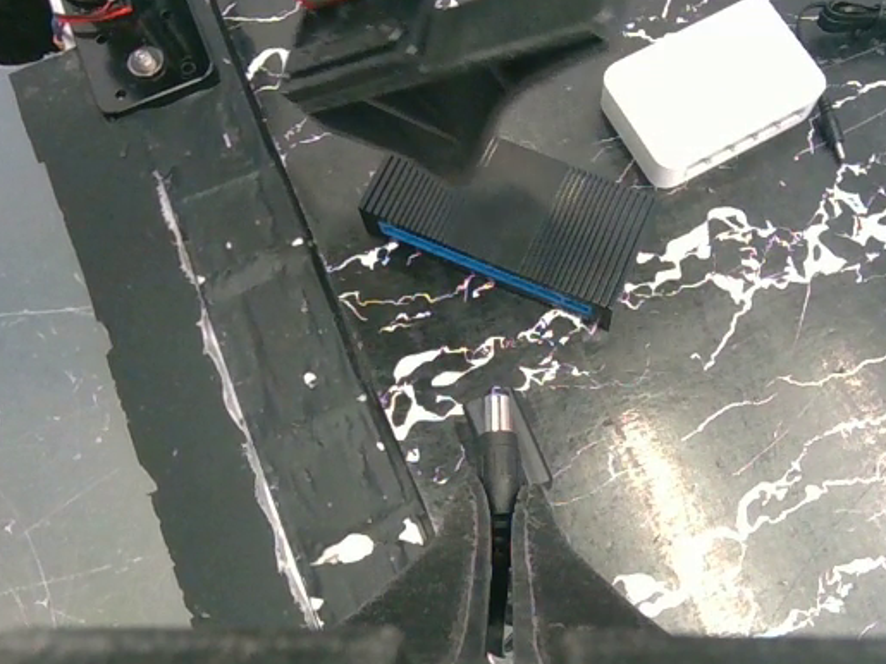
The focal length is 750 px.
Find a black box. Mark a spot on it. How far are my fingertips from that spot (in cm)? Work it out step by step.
Where the fingertips would meet: at (474, 490), depth ≈ 14.9 cm
Black box: at (513, 222), depth ≈ 39.1 cm
Forward = object depth - fingertip depth = 39.1 - 14.9 = 24.2 cm
Right of the fingertips ≈ 0.8 cm
Down from the fingertips ≈ -11.1 cm
Straight-line distance = √(forward² + right² + down²) = √(24.2² + 0.8² + (-11.1)²) = 26.6 cm
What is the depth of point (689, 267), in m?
0.392
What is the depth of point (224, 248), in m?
0.405
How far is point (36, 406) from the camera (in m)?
0.385
